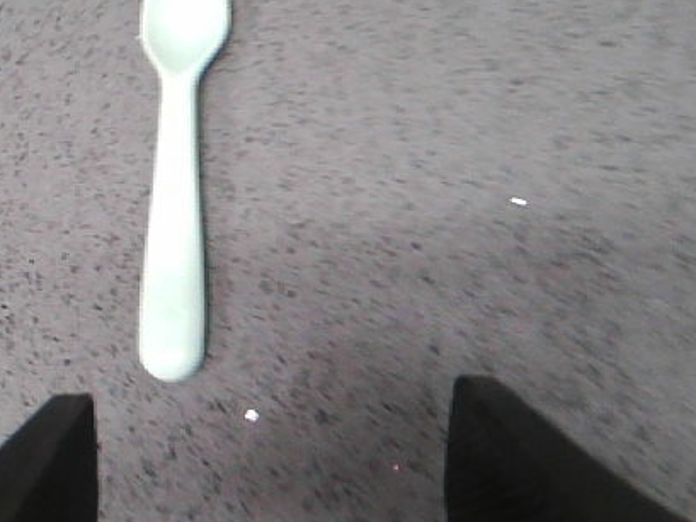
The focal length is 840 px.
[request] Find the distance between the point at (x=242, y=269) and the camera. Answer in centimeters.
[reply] 28.4 cm
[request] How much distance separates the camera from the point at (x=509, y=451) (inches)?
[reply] 3.9 in
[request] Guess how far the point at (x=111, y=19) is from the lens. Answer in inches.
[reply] 12.4 in
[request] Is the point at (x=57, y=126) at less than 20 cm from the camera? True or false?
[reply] false
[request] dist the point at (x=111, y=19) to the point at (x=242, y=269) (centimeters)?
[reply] 11.4 cm
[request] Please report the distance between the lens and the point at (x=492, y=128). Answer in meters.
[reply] 0.290 m
